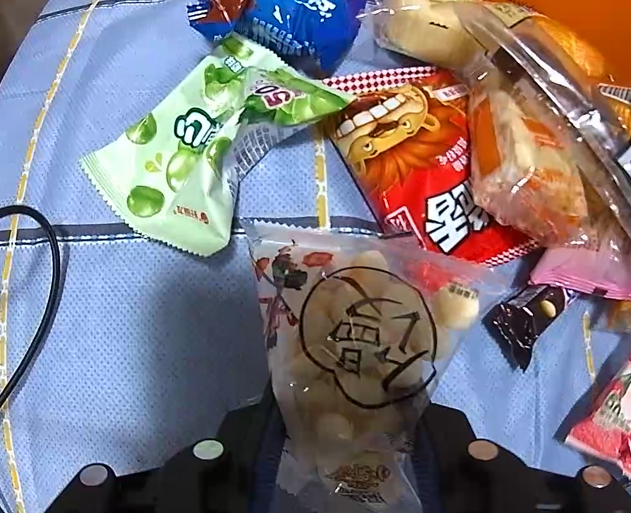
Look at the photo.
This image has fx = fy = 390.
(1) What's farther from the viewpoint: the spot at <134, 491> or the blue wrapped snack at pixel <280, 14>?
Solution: blue wrapped snack at pixel <280, 14>
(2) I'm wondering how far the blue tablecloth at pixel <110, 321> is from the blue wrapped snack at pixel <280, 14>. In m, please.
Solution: 0.160
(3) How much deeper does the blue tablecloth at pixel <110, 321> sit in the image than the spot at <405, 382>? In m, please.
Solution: 0.061
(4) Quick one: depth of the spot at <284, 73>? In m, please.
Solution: 0.169
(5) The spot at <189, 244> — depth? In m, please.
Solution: 0.150
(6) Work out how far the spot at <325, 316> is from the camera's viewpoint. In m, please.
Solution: 0.099
